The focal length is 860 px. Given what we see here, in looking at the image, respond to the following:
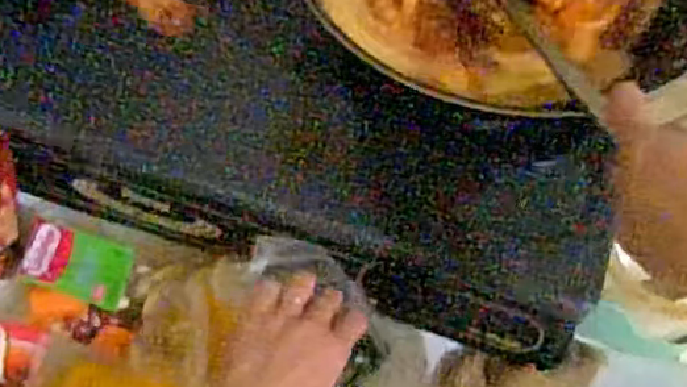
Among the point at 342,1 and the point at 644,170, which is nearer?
the point at 342,1

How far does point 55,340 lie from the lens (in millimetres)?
668

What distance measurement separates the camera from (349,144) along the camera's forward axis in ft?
2.298

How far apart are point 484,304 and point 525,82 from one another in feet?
0.580

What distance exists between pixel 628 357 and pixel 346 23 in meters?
0.340

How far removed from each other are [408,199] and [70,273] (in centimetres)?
27.9

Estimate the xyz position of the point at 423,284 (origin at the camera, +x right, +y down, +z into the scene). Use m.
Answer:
(0.064, 0.073, 0.690)

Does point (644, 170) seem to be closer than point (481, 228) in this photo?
No

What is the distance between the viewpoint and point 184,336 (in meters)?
0.664

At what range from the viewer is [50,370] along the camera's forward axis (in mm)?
655

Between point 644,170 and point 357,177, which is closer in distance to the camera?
point 357,177

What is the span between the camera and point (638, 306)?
684 millimetres

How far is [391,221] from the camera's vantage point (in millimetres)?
695

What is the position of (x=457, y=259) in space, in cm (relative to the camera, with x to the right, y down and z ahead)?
(9.0, 5.3, 68.1)

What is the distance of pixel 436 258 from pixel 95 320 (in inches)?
10.87

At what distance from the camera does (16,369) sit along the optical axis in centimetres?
64.8

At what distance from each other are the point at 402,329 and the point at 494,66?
219 mm

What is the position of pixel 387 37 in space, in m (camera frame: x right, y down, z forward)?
(0.034, -0.120, 0.667)

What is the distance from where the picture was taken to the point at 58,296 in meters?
0.683

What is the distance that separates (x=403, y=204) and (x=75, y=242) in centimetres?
26.9

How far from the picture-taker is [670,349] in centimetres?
67.9
